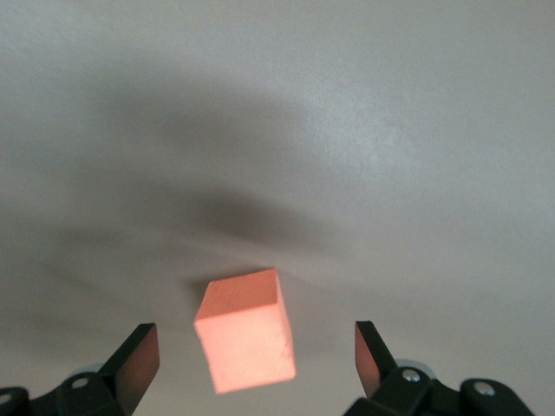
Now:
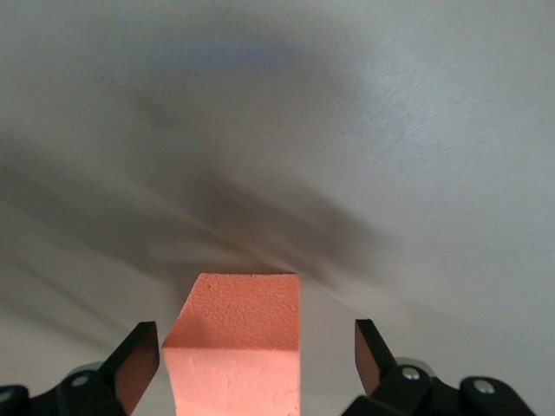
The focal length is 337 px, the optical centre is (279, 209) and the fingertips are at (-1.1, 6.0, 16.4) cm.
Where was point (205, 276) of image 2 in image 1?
[215, 279]
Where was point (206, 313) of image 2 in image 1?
[217, 301]
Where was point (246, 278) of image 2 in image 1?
[241, 277]
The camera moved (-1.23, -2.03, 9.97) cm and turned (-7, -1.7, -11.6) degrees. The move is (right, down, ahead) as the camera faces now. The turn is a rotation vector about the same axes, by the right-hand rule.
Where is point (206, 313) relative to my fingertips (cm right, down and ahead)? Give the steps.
In image 1: (217, 301)
Lens distortion: small
Without the rotation = (217, 301) rotated by (7, 1.7, 11.6) degrees = (216, 245)
Parallax in y = 245 - 313 = -68 px
Pixels from centre = 245 - 209 = 36 px
Depth = (focal length * move down - pixels from centre * move ahead) / parallax = (337 * (-2.03) - 36 * 9.97) / (-68) = (-684.11 - 358.92) / (-68) = -1043.03 / (-68) = 15.3 cm
Right of the camera = (x - centre x) * depth / focal length = (206 - 279) * 15.3 / 337 = -3.3 cm
Down from the camera = (y - centre y) * depth / focal length = (313 - 209) * 15.3 / 337 = 4.7 cm
Offset = (right, down, depth) - fingertips = (-3.3, 4.7, 15.3) - (-1.1, 6.0, 16.4) = (-2.2, -1.3, -1.1) cm
If I closed now, would that point be between the fingertips? maybe
